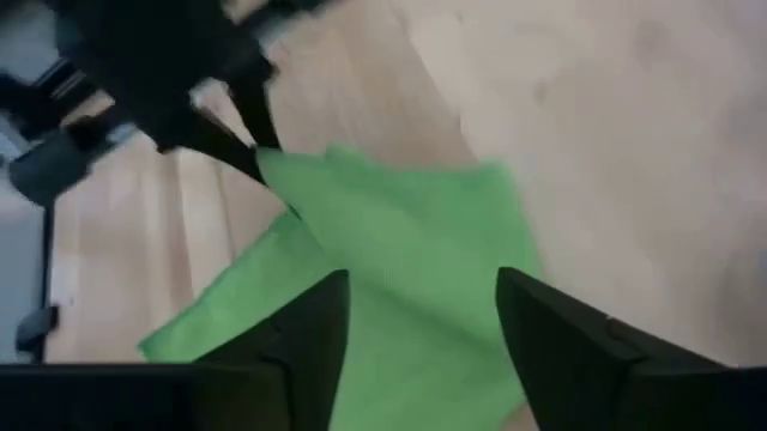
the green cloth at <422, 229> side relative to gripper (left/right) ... right
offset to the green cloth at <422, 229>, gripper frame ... 1.1 cm right; 3.1 cm down; 11.7 cm forward
